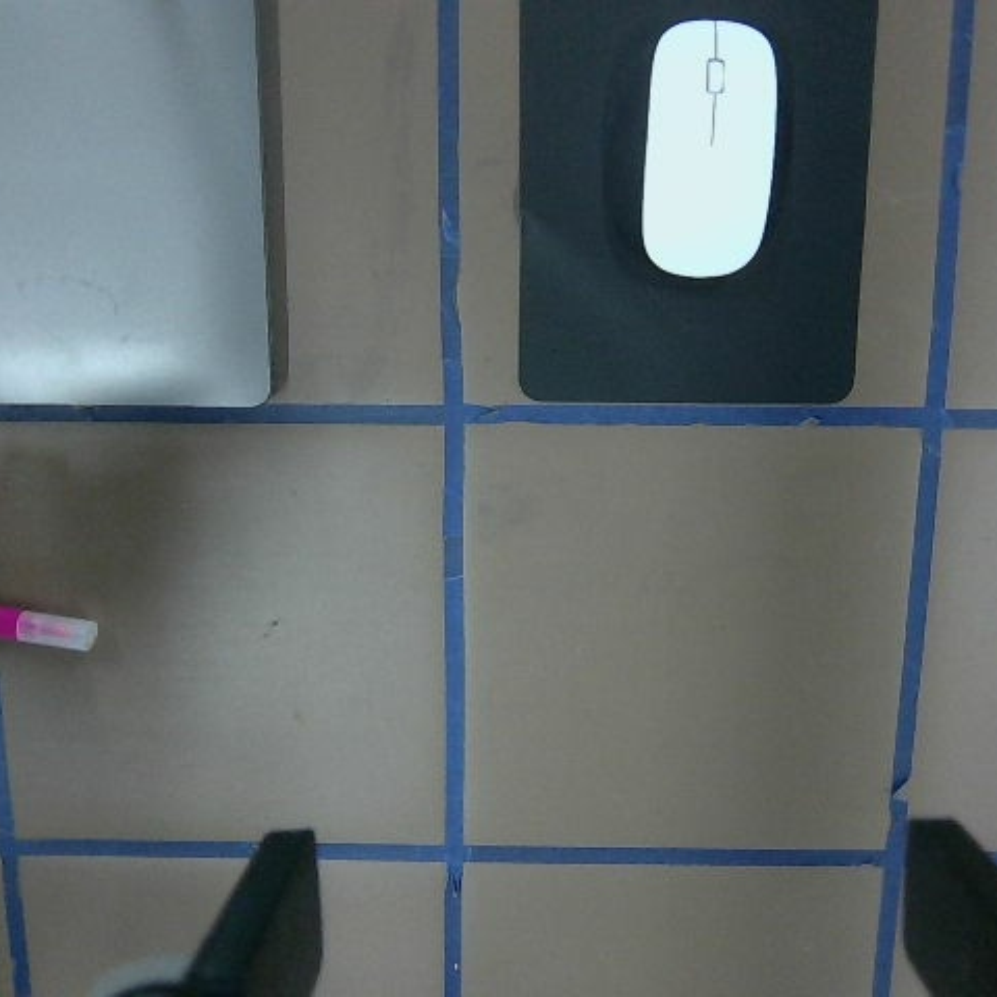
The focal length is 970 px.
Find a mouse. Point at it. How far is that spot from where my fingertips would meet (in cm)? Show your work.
Where the fingertips would meet: pixel (604, 846), depth ≈ 16.0 cm
Mouse: pixel (711, 123), depth ≈ 43.7 cm
Ahead = object depth - fingertip depth = 43.7 - 16.0 = 27.7 cm
Right of the fingertips ≈ 6.8 cm
Down from the fingertips ≈ -22.7 cm
Distance = sqrt(ahead^2 + right^2 + down^2) = sqrt(27.7^2 + 6.8^2 + (-22.7)^2) = 36.5 cm
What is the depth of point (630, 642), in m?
0.50
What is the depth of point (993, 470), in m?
0.49
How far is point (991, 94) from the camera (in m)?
0.45
